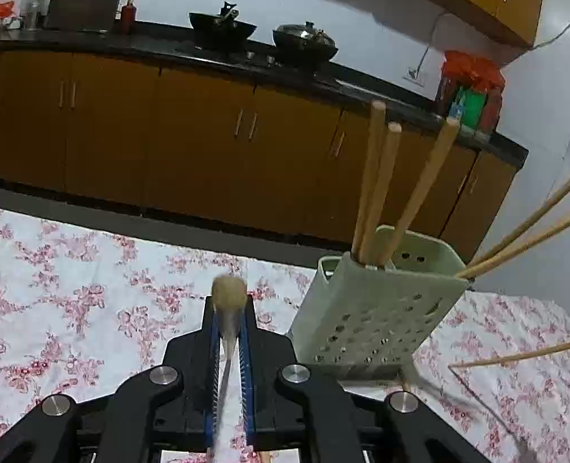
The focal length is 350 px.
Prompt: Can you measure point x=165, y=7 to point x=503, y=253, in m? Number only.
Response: 1.906

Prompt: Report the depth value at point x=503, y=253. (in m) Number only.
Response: 0.253

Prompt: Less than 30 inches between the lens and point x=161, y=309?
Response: yep

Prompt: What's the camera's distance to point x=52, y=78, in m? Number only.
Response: 1.104

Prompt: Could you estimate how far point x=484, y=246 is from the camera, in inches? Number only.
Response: 75.3

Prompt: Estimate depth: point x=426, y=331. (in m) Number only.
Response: 0.312

